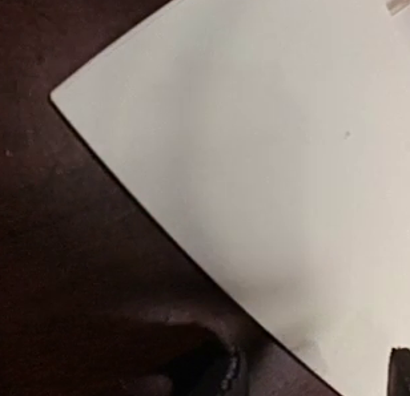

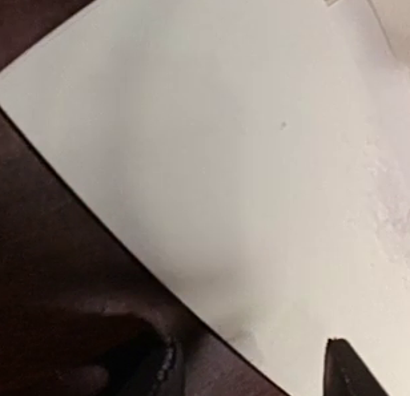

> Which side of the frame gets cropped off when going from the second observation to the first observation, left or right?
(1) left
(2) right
(2)
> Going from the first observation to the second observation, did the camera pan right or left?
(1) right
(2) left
(1)
